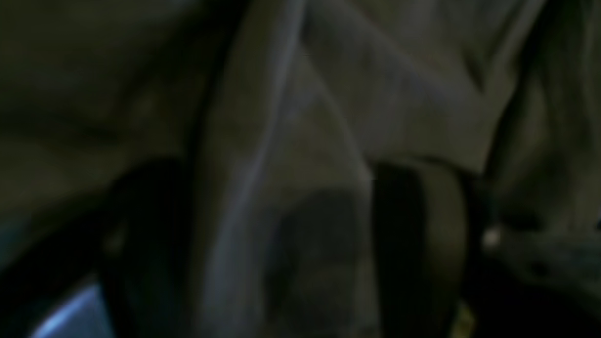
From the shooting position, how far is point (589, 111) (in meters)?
0.210

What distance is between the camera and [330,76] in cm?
14.3

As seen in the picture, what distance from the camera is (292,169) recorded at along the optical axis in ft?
0.414

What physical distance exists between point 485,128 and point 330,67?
0.271 feet

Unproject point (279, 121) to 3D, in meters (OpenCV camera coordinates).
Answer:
(-0.005, -0.010, 0.119)

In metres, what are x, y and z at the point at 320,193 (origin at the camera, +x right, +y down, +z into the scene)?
(0.005, 0.006, 0.131)

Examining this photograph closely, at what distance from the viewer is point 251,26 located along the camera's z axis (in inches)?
4.38

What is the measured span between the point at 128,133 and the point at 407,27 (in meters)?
0.087

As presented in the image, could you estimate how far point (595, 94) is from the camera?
21.6cm

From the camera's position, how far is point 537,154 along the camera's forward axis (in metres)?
0.210

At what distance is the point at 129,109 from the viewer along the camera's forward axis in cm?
11.5

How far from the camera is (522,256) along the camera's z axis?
80mm

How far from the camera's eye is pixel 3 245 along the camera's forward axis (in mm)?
106

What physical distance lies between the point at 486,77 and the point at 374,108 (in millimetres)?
56

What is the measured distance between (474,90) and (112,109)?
124 mm

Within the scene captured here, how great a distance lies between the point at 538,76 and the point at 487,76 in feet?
0.088

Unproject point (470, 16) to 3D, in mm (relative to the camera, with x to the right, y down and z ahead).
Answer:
(54, -48, 174)
